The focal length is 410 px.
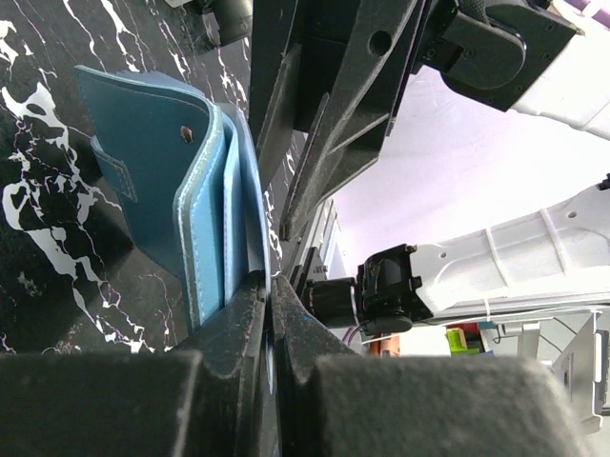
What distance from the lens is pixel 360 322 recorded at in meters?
0.490

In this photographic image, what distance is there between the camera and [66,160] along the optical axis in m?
0.197

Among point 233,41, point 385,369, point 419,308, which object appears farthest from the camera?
point 419,308

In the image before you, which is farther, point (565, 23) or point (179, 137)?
point (565, 23)

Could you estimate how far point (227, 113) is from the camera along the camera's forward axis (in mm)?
121

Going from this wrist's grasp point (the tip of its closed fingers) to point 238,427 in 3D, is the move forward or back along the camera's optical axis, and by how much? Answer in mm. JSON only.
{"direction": "back", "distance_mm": 95}

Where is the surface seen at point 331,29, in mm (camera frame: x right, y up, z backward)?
(11, 88, -182)

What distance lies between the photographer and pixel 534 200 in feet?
2.351

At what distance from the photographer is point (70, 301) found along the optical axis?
18.5 centimetres

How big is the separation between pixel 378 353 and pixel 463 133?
0.454m

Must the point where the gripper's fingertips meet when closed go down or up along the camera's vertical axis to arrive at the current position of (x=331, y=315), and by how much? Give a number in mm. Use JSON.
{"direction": "down", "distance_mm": 87}

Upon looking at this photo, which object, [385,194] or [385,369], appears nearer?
[385,369]

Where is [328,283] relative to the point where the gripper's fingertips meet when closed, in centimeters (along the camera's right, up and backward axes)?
(4.2, -5.0, -37.3)

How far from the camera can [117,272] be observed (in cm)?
21.9

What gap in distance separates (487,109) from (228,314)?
2.185ft

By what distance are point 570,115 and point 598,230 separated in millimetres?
148

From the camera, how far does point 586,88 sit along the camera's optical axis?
0.268m

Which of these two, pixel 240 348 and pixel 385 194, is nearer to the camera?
pixel 240 348

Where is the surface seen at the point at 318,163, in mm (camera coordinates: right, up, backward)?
(5, 25, -158)

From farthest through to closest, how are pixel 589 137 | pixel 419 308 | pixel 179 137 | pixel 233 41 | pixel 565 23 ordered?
1. pixel 589 137
2. pixel 419 308
3. pixel 233 41
4. pixel 565 23
5. pixel 179 137

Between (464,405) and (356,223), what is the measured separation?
0.773m

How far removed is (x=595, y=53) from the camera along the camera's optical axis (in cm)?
25.2

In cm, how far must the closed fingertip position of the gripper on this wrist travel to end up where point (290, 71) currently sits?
9.2

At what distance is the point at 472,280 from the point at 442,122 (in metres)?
0.334

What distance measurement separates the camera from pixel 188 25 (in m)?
0.350

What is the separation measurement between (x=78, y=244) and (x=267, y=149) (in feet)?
0.348

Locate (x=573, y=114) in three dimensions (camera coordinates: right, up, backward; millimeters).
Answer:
(176, 75, -283)
